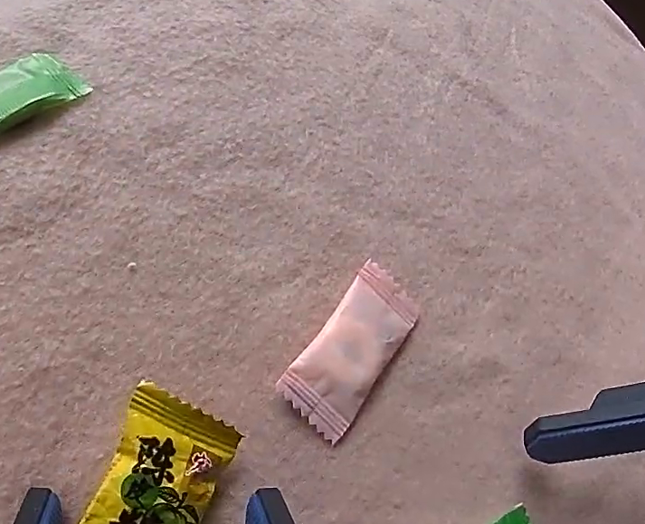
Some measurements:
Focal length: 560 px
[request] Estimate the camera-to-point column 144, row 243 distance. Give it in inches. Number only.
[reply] 5.5
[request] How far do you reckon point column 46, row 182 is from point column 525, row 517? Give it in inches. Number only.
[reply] 6.6
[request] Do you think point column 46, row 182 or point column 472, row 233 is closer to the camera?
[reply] point column 46, row 182
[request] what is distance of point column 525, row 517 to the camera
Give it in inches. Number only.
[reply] 5.8
